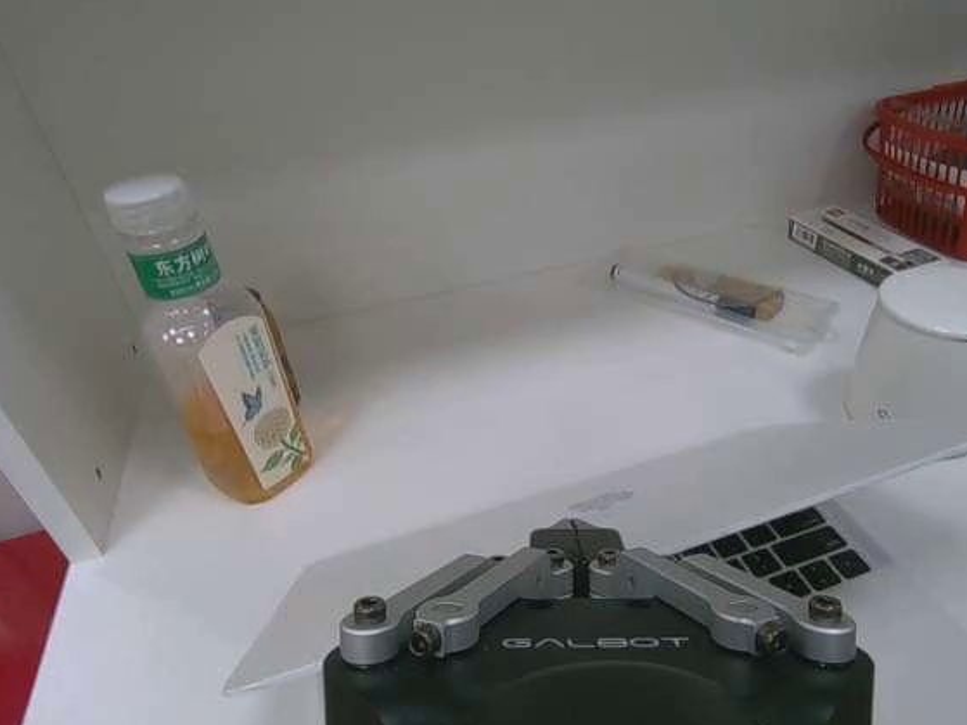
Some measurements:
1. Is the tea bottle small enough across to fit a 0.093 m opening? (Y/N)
Y
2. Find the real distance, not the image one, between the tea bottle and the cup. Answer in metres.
approximately 0.421 m
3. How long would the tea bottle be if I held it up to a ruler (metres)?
approximately 0.202 m
